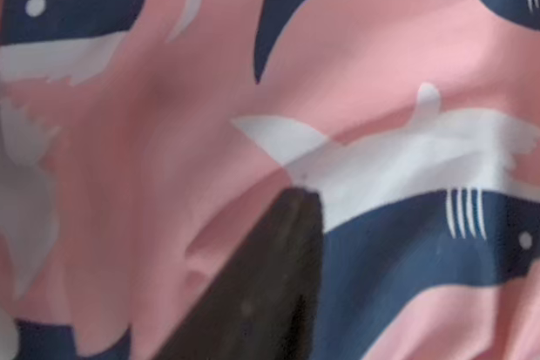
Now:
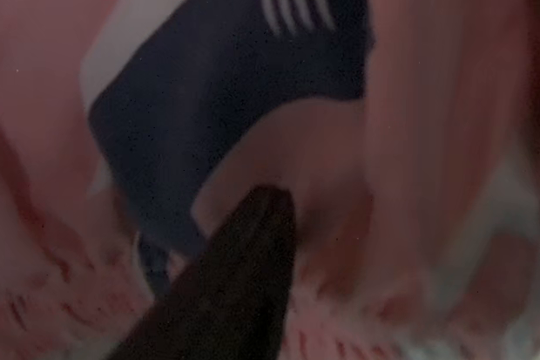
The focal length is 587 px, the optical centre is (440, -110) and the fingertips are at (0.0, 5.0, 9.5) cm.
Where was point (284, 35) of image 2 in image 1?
[457, 238]
